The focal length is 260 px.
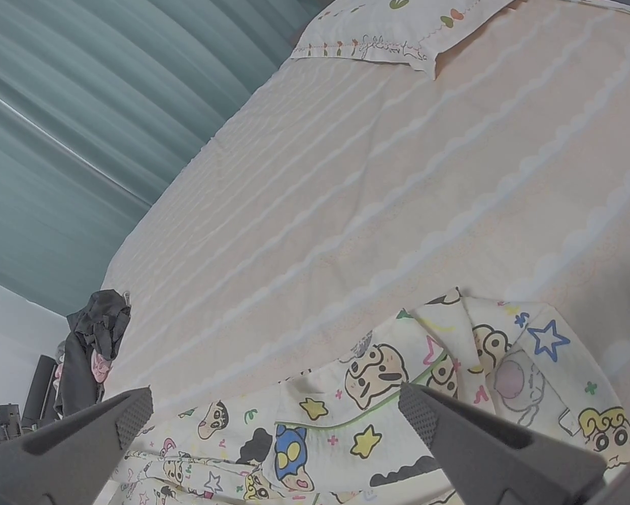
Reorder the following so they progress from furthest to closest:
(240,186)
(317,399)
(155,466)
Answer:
(240,186)
(155,466)
(317,399)

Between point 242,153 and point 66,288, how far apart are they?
7.446 feet

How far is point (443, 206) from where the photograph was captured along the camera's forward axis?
23.9cm

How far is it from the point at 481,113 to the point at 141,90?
1552 mm

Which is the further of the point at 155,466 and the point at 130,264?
the point at 130,264

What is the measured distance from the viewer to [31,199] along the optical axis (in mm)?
1129

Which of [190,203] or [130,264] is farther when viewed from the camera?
[130,264]

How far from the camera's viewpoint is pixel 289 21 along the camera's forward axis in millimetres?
1157

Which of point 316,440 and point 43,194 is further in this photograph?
point 43,194

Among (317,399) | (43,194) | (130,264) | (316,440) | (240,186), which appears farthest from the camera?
(43,194)

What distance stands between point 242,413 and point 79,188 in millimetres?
1840

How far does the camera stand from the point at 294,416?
179 millimetres

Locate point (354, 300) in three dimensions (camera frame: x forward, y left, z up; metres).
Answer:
(0.247, -0.038, -0.045)

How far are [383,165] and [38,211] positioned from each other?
217.2 cm

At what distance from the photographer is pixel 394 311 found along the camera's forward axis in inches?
8.59

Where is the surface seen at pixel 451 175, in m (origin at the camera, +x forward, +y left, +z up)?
(0.250, -0.138, 0.077)

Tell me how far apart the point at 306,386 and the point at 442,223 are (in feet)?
0.62

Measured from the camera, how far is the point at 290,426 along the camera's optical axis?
17.3cm

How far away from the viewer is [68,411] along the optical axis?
1.339ft

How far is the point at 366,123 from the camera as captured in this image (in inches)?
15.00

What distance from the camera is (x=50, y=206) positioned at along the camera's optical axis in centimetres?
121.9

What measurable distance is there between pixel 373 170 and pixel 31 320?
9.773 ft

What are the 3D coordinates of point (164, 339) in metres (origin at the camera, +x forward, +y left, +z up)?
(0.421, 0.276, -0.163)
